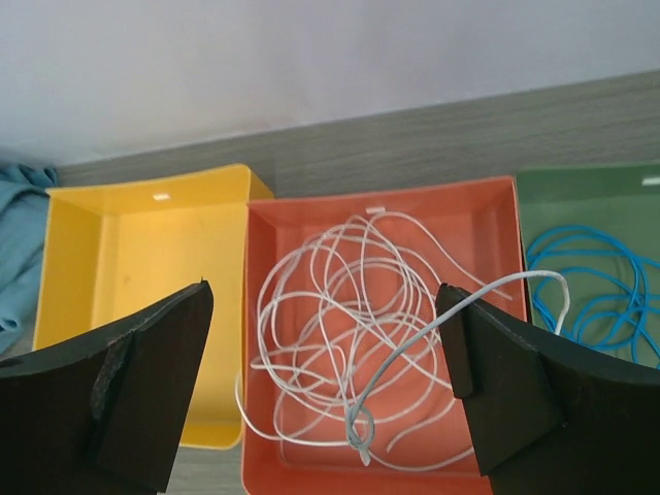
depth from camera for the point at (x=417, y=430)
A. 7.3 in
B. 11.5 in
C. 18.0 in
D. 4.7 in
B.
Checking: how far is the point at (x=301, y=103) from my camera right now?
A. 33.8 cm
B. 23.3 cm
A.
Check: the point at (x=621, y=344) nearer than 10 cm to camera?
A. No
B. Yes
A.
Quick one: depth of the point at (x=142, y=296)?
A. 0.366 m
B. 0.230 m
A.
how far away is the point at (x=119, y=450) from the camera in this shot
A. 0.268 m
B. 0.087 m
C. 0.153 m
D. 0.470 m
B.
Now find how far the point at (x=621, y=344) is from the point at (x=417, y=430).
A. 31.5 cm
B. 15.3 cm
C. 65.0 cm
B.
